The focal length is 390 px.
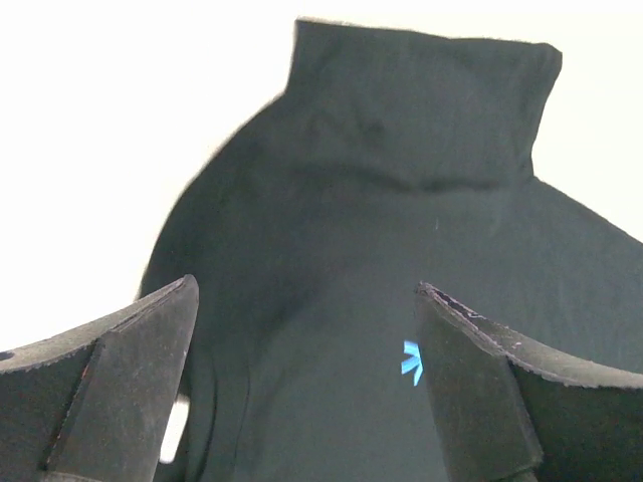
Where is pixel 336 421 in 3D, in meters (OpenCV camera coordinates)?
(0.013, 0.144, 0.318)

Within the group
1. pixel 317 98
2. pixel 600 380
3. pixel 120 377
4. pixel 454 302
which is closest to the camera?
pixel 600 380

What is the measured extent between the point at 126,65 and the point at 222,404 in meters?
0.22

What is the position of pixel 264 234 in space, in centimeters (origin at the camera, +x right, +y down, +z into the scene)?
(-3.6, -0.6, 25.7)

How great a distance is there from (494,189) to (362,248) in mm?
131

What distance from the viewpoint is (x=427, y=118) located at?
0.934 feet

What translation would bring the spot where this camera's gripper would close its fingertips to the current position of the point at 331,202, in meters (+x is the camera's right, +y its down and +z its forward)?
(0.013, -0.046, 0.121)

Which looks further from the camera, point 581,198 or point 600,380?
point 581,198

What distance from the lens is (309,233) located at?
10.62 inches

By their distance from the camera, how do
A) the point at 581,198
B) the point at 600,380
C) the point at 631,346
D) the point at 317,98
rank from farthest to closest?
1. the point at 631,346
2. the point at 581,198
3. the point at 317,98
4. the point at 600,380

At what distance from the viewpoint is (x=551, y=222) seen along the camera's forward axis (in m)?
0.36

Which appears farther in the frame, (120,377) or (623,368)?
(623,368)

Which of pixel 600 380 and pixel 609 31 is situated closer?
pixel 600 380

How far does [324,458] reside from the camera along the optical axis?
1.059ft

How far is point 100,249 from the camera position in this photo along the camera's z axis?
220mm

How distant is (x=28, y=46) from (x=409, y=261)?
0.27 metres

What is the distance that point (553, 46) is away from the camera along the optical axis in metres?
0.32

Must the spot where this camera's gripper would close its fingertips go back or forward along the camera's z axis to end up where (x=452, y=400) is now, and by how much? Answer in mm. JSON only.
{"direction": "back", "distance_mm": 43}

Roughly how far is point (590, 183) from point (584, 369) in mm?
376

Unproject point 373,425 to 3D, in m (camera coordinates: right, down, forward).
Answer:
(0.045, 0.156, 0.335)

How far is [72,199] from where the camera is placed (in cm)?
20.9

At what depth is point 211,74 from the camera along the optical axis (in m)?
0.22

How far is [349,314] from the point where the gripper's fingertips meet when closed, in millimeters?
155

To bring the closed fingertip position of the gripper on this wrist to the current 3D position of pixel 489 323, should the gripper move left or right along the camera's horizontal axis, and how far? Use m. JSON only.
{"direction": "right", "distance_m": 0.050}

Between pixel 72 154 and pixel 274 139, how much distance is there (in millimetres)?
111

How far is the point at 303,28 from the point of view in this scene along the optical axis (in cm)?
23.6

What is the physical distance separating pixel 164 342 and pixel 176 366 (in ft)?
0.05
